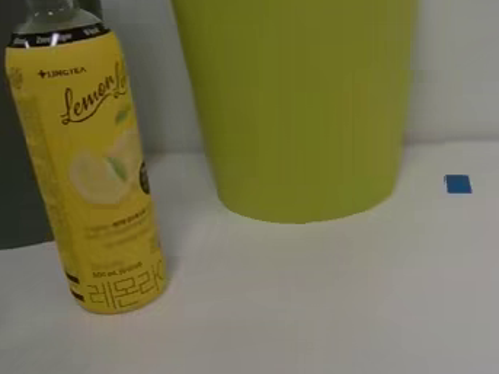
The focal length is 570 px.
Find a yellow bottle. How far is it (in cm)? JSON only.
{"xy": [72, 92], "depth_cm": 29.2}
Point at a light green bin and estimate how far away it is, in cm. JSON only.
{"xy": [297, 28], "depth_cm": 36.7}
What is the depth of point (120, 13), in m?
0.570
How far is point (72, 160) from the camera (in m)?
0.308
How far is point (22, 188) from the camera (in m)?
0.437
